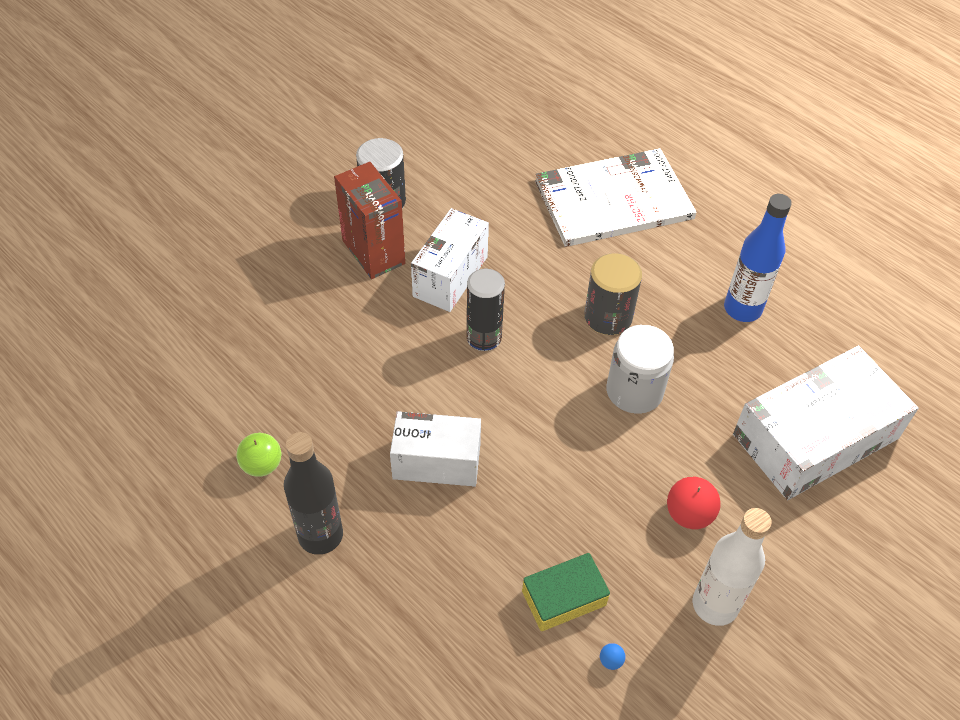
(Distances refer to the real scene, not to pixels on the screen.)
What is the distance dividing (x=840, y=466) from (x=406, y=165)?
85.8 centimetres

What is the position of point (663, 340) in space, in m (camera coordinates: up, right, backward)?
(0.027, 0.252, -1.454)

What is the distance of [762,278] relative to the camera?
5.029ft

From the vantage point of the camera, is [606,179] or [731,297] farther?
[606,179]

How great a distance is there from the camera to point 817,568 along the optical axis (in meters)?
1.381

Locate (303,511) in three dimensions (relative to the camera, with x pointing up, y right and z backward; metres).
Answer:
(-0.184, -0.214, -1.283)

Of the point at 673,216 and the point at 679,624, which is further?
the point at 673,216

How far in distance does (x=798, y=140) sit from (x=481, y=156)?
55.8 centimetres

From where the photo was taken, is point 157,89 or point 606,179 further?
point 157,89

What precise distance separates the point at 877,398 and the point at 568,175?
0.628 metres

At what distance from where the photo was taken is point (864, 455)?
147.0 centimetres

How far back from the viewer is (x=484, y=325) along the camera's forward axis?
1.521m

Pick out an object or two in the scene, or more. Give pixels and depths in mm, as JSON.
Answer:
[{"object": "jar", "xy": [640, 369], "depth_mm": 1429}]

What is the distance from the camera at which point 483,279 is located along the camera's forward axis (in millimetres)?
1483

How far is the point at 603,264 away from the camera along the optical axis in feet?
5.035

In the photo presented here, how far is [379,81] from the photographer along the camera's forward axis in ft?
6.322

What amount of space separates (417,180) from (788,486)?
2.591 ft

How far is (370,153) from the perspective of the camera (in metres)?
1.661
